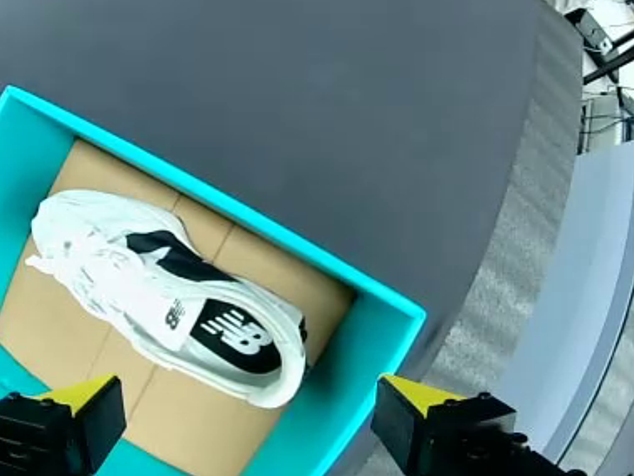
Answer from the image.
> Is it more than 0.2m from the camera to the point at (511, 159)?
Yes.
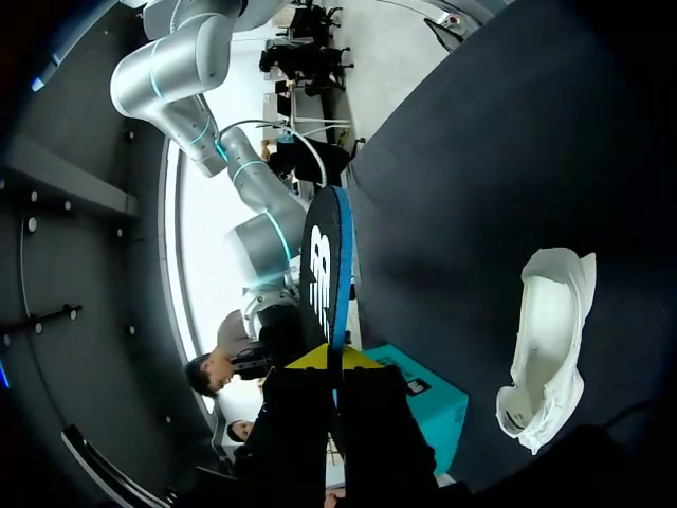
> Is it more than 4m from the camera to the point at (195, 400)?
No.
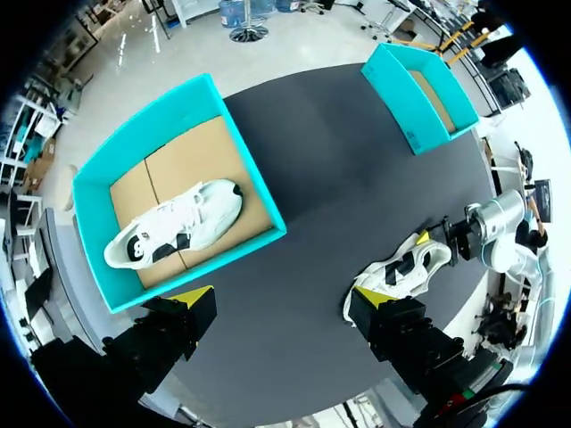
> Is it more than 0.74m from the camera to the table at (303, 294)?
No.
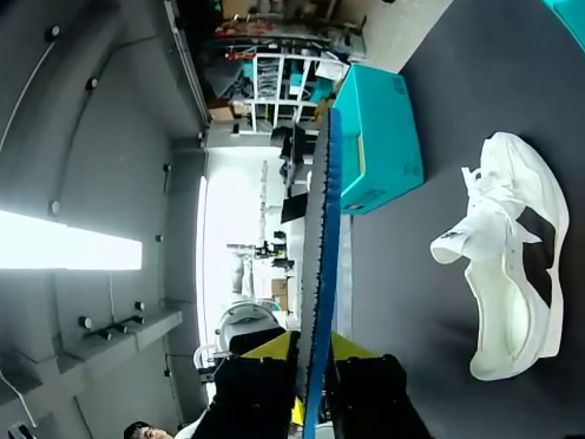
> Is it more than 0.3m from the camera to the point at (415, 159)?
Yes.
